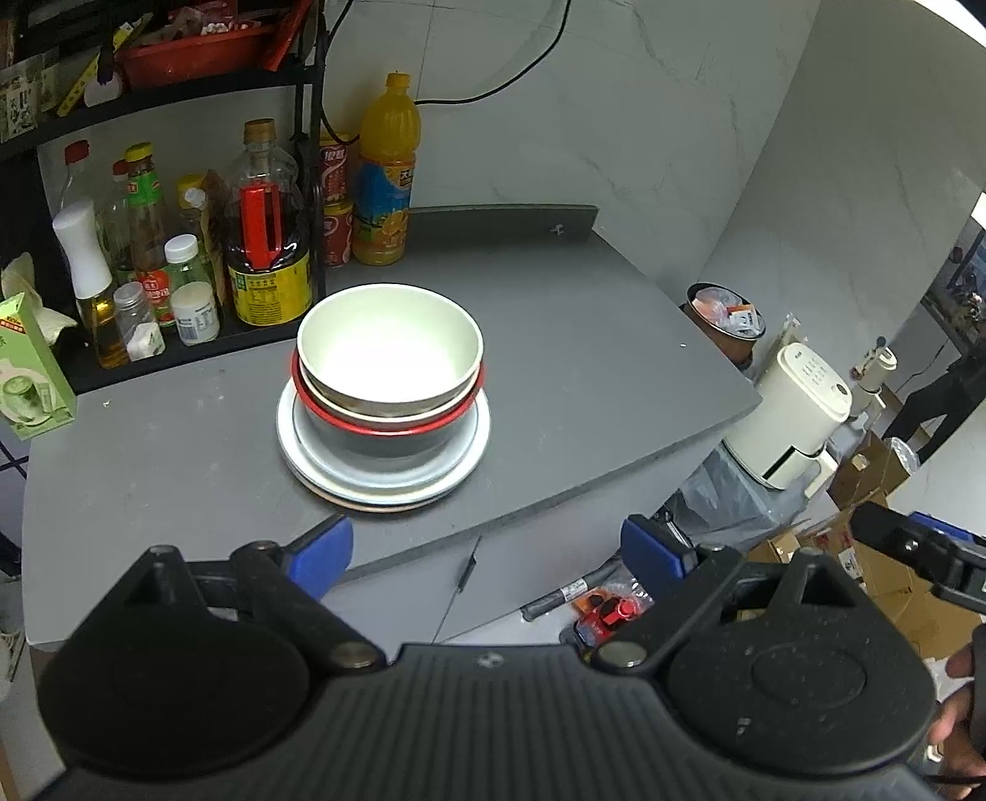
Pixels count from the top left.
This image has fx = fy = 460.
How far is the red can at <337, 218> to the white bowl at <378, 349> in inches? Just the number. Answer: 11.7
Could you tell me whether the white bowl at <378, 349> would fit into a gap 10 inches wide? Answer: yep
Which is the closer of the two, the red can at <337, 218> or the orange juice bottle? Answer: orange juice bottle
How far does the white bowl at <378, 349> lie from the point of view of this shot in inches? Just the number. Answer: 14.9
